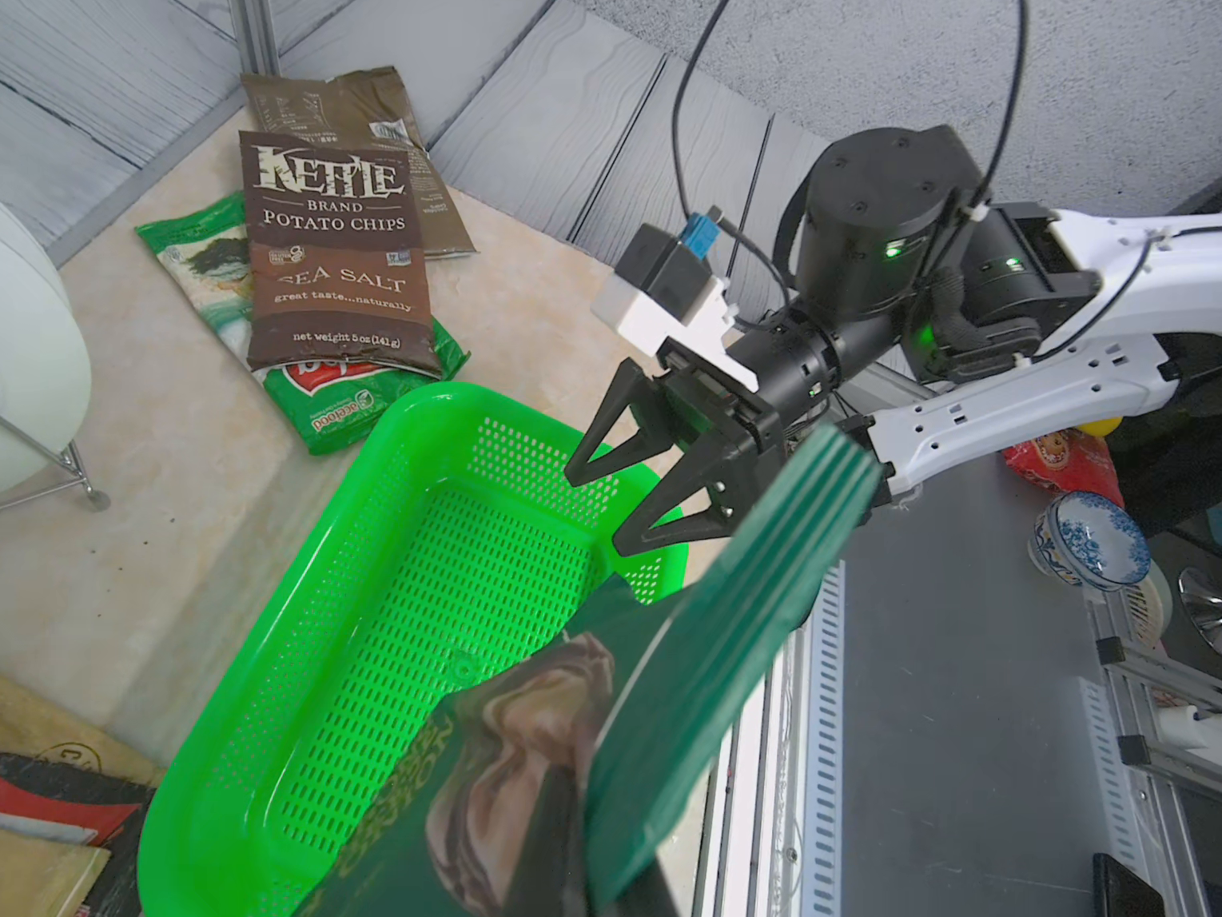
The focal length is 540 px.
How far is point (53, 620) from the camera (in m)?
0.373
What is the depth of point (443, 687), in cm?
42.7
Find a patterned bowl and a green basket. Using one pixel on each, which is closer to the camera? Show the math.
Patterned bowl: pixel (1087, 544), depth ≈ 65.8 cm
Green basket: pixel (458, 551), depth ≈ 47.7 cm
Compare the depths: 47.7 < 65.8
Answer: green basket
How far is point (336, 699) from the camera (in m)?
0.402
